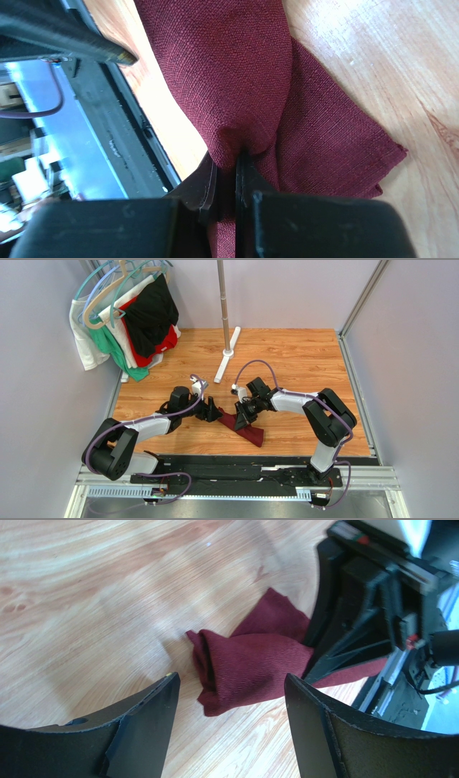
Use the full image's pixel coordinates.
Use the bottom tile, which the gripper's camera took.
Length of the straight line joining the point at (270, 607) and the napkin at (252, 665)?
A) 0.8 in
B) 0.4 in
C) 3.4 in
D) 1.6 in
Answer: C
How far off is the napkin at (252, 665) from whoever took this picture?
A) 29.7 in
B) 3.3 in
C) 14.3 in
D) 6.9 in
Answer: D
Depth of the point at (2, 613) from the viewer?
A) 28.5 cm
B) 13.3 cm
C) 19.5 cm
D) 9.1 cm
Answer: B
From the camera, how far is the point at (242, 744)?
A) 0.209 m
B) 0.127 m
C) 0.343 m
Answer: A
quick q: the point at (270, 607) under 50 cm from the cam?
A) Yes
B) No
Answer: A
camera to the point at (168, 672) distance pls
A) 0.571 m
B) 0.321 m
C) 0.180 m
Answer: C
